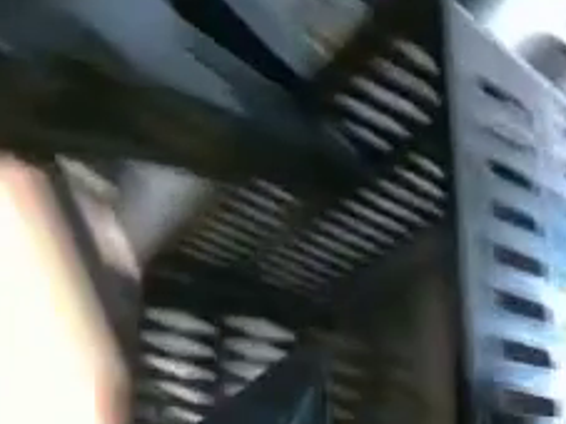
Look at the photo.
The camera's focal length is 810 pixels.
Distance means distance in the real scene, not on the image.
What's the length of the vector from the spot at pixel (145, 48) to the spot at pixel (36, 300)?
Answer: The distance separating the spot at pixel (145, 48) and the spot at pixel (36, 300) is roughly 41.2 centimetres.
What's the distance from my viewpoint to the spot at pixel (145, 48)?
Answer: The camera sees the spot at pixel (145, 48) at a depth of 16.9 centimetres.
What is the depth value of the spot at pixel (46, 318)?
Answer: In camera coordinates, the spot at pixel (46, 318) has a depth of 54.2 centimetres.
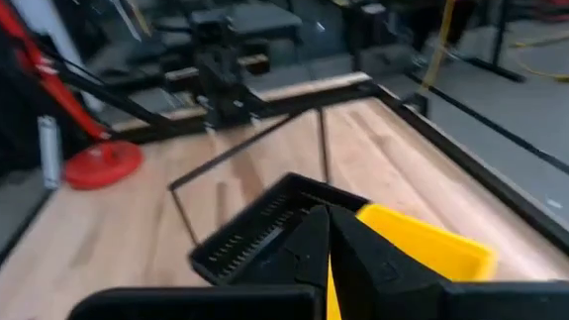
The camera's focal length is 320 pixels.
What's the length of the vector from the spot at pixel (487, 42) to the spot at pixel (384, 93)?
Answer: The distance separating the spot at pixel (487, 42) and the spot at pixel (384, 93) is roughly 375.1 centimetres.
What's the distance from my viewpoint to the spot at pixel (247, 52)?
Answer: The camera sees the spot at pixel (247, 52) at a depth of 58.5 centimetres.
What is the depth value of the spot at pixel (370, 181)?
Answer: In camera coordinates, the spot at pixel (370, 181) has a depth of 53.6 centimetres.
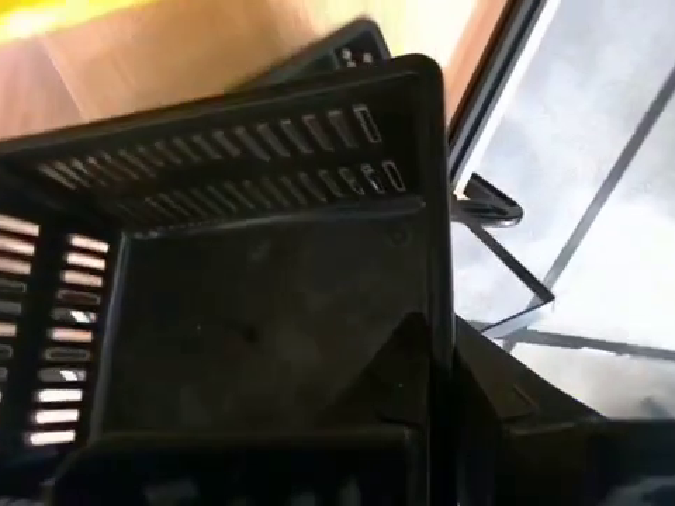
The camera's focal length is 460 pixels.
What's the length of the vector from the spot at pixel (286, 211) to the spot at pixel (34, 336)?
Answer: The distance separating the spot at pixel (286, 211) and the spot at pixel (34, 336) is roughly 9.8 centimetres.
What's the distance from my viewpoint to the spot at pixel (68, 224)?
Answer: The camera sees the spot at pixel (68, 224) at a depth of 18.4 centimetres.
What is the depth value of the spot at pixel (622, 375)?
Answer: In camera coordinates, the spot at pixel (622, 375) has a depth of 245.0 centimetres.
